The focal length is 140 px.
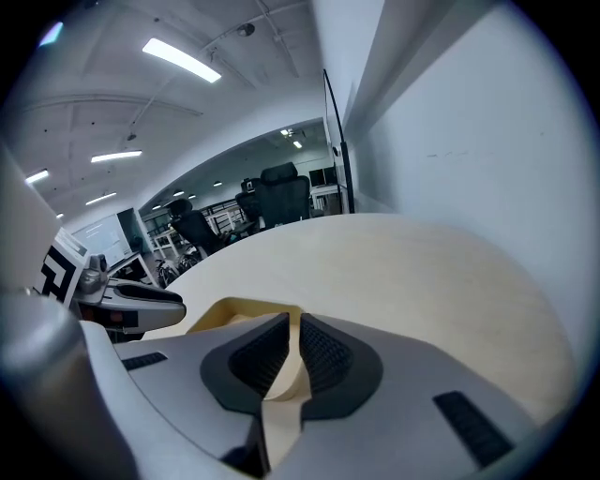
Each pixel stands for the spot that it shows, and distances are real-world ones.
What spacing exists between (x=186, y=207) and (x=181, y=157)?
11.986 feet

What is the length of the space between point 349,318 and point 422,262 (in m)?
0.216

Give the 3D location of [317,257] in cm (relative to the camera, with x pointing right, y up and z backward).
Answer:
(5.2, -4.4, -38.6)

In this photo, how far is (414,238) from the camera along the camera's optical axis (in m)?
0.342

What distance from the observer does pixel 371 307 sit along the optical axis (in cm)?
19.9

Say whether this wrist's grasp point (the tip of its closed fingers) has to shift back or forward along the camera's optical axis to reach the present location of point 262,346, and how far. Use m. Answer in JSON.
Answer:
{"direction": "back", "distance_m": 0.033}

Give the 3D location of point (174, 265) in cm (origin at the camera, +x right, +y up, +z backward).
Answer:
(-185.7, -36.3, -169.8)

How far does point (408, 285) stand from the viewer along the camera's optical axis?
213 millimetres

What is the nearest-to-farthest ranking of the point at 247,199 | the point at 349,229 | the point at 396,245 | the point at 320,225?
1. the point at 396,245
2. the point at 349,229
3. the point at 320,225
4. the point at 247,199

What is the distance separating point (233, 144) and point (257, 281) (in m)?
3.703

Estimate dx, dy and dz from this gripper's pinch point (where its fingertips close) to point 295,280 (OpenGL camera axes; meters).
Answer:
(0.001, -0.036, -0.205)

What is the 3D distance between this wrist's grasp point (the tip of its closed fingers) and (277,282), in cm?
21.9

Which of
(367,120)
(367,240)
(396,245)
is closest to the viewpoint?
(396,245)

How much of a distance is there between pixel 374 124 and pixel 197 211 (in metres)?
1.739

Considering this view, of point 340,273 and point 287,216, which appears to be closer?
point 340,273

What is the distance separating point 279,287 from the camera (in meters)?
0.301

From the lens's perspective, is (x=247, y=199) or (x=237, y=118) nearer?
(x=247, y=199)

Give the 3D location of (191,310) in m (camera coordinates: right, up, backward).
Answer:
(-0.252, -0.163, -0.265)

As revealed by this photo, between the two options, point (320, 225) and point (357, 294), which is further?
point (320, 225)

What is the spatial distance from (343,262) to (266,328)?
28.6 cm

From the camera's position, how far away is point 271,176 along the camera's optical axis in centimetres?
128.1

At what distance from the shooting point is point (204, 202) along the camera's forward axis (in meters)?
4.669

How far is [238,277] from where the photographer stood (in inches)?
14.64

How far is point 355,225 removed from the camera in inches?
21.22

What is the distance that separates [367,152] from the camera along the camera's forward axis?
1.299m

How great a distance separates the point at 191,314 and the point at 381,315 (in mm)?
380

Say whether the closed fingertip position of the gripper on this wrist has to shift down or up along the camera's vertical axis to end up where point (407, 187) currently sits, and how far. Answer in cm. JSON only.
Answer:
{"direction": "up", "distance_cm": 37.3}
